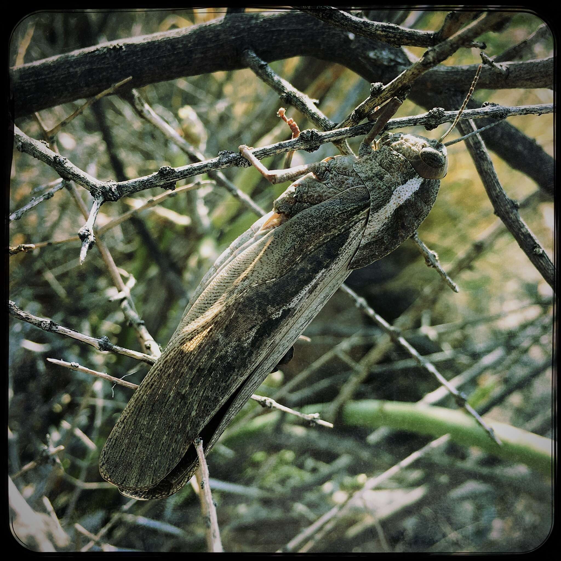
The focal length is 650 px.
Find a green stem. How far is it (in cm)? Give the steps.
Position in the image: (431, 426)
Edge pixels: (240, 426), (552, 444)
Size in pixels = √((552 - 240)² + (444 - 426)²) = 313 px
Physical size ≈ 6.3 cm
Depth = focal length · physical size / size in pixels = 650 · 6.3 / 313 = 13.1 cm
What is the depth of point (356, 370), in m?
0.134
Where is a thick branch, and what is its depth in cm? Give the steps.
Position in the image: (223, 55)
Edge pixels: (11, 71), (549, 71)
Size in pixels = 549 - 11 = 538 px
Physical size ≈ 10.1 cm
Depth = focal length · physical size / size in pixels = 650 · 10.1 / 538 = 12.2 cm
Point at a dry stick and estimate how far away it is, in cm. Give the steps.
Position in the image: (238, 159)
Edge pixels: (22, 151), (552, 108)
Size in pixels = √((552 - 22)² + (151 - 108)²) = 532 px
Physical size ≈ 8.2 cm
Depth = focal length · physical size / size in pixels = 650 · 8.2 / 532 = 10.0 cm
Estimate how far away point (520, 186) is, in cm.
12.5
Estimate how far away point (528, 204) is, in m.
0.125
